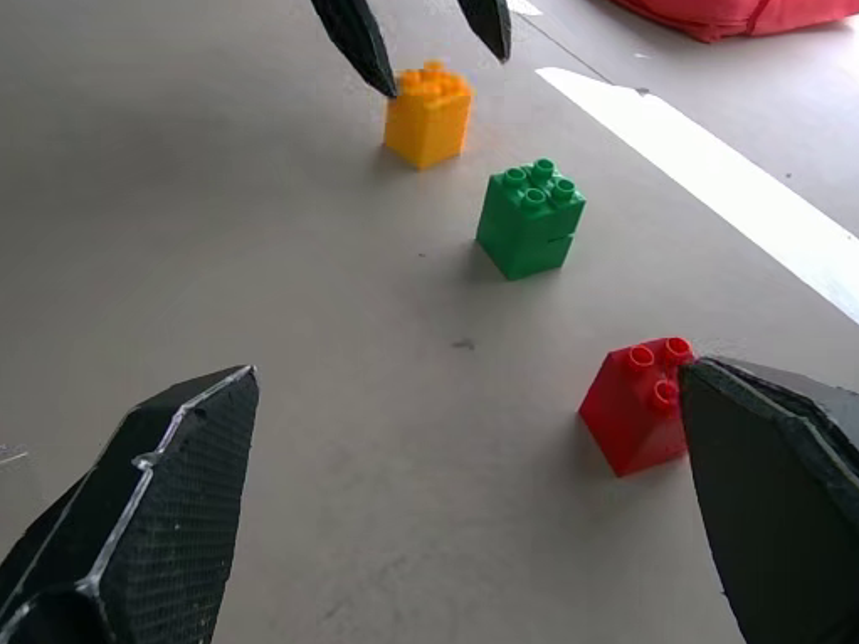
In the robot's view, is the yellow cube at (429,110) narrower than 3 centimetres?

No.

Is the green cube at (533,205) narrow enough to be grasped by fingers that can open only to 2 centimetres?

No.

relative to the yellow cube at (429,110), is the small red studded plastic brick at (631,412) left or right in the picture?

Right.

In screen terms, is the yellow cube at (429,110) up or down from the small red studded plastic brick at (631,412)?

Up.

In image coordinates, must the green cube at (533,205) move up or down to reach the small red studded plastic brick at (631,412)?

Down.

